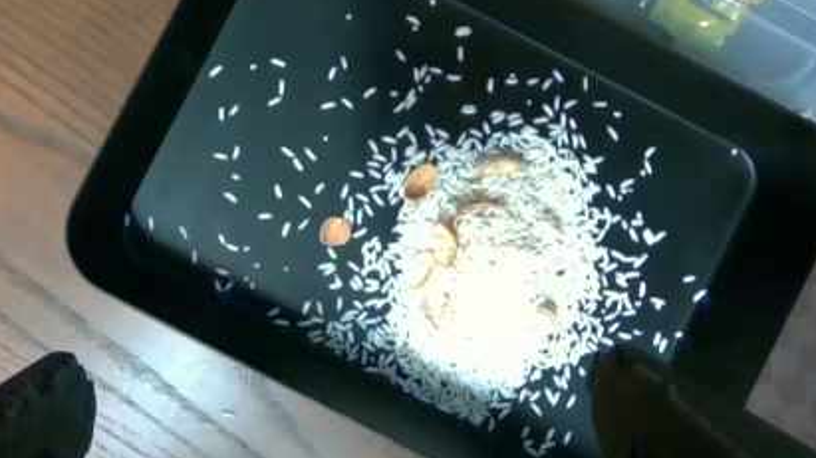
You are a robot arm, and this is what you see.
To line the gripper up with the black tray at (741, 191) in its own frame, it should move 185mm to the right and 70mm down.
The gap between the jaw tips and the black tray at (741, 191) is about 271mm.
